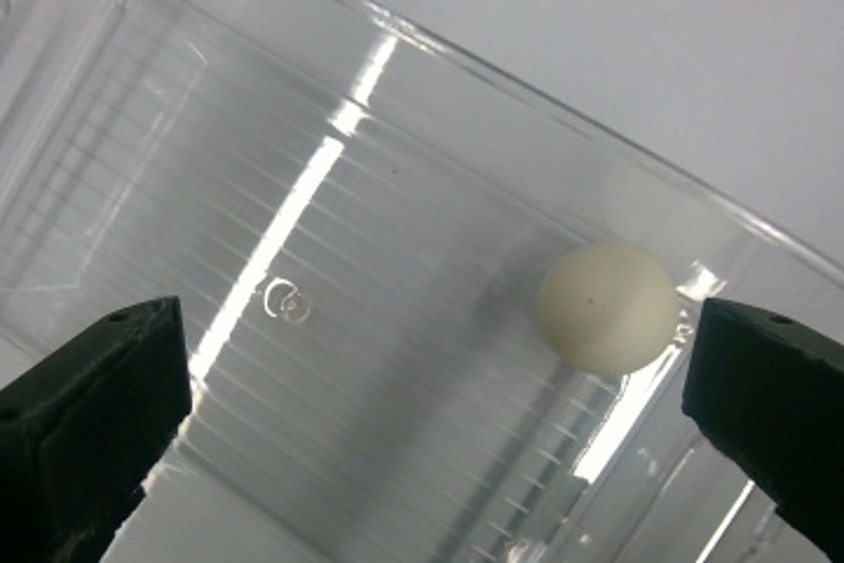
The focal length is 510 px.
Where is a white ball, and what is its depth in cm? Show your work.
Location: (608, 301)
Edge pixels: (538, 309), (678, 309)
Apparent size = 678 - 538 = 140 px
Physical size ≈ 3.8 cm
Distance = focal length · physical size / apparent size = 510 · 3.8 / 140 = 13.8 cm
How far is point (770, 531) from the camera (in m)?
0.174
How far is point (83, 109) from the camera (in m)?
0.208
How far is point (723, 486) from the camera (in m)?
0.176
